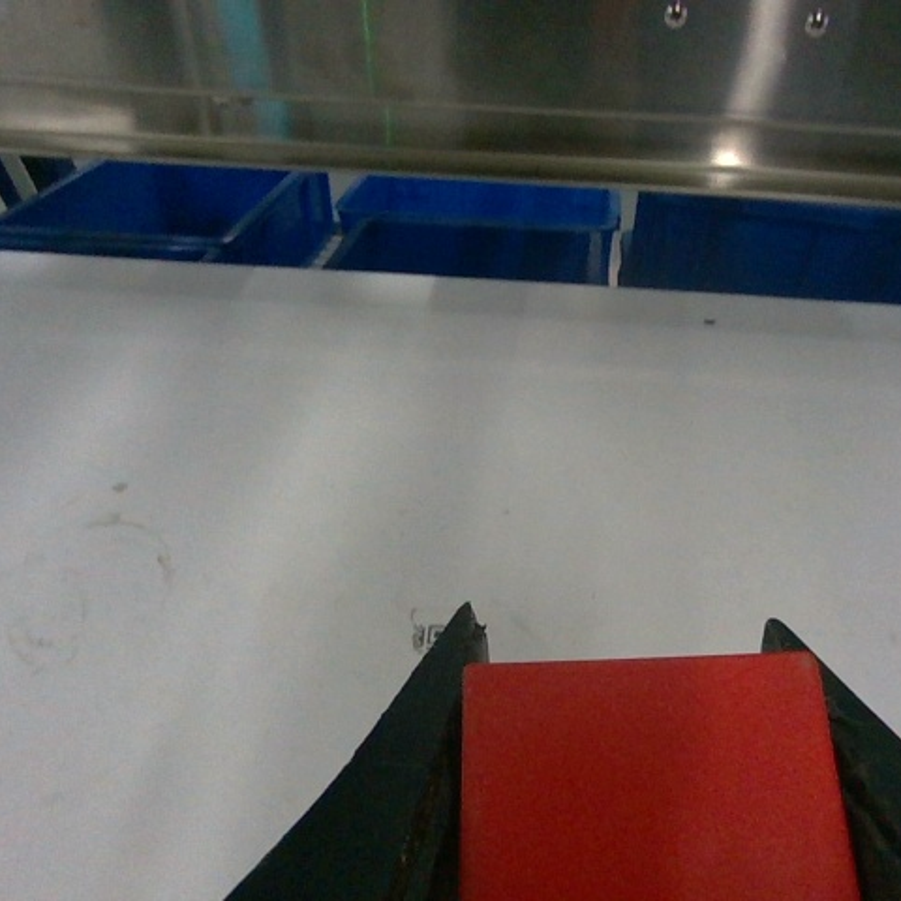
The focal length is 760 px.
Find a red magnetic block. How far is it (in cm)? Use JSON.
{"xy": [637, 779], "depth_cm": 6.8}
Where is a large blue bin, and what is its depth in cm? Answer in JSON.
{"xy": [691, 243], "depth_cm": 67.0}
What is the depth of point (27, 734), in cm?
25.5
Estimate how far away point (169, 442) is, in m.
0.349
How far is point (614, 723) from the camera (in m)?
0.071
